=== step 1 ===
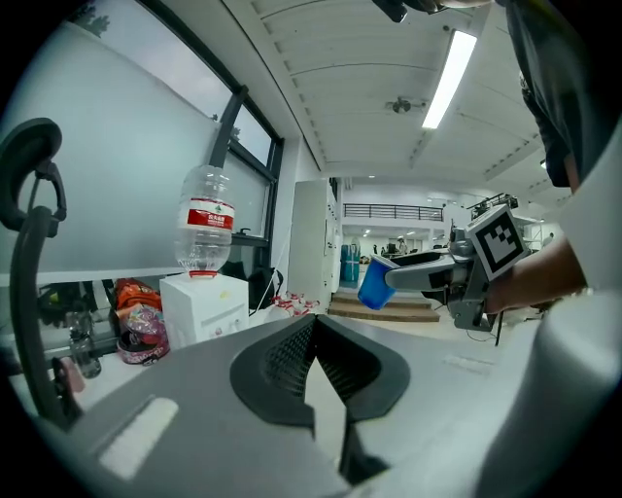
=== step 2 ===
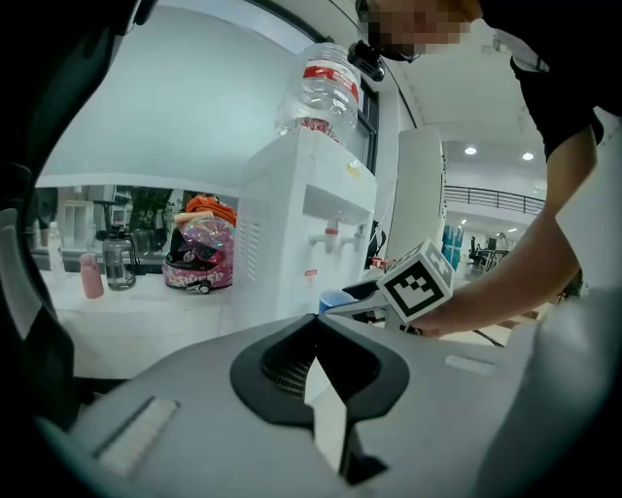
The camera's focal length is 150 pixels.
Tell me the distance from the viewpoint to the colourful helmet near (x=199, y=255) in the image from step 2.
1.3 feet.

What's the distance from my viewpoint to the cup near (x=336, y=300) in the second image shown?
1.0 feet.

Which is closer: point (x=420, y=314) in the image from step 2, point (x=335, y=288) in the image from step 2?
Point (x=420, y=314) in the image from step 2.

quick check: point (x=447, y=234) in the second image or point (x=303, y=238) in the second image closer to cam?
Point (x=303, y=238) in the second image.

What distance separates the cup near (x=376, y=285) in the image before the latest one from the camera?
0.7 feet.

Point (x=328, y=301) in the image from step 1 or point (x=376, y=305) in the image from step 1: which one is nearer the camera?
Point (x=376, y=305) in the image from step 1.

